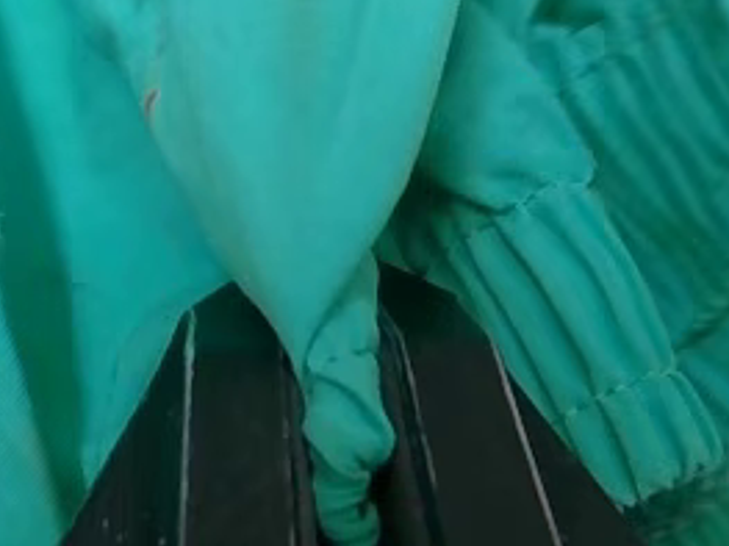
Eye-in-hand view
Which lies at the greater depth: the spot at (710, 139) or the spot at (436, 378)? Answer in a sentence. In terms of distance to the camera, between the spot at (710, 139) and the spot at (436, 378) the larger belongs to the spot at (710, 139).
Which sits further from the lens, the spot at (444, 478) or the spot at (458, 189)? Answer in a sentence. From the camera's viewpoint, the farther of the spot at (458, 189) and the spot at (444, 478) is the spot at (458, 189).
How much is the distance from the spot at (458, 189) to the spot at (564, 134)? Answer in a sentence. The spot at (458, 189) and the spot at (564, 134) are 1.1 centimeters apart.
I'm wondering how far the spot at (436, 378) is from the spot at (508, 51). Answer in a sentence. From the spot at (508, 51) to the spot at (436, 378) it is 3.6 centimeters.
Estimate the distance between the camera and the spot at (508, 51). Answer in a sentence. Looking through the camera, the spot at (508, 51) is about 9.5 centimeters away.
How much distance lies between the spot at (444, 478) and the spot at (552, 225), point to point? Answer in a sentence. Going straight from the spot at (444, 478) to the spot at (552, 225) covers 3.3 centimeters.
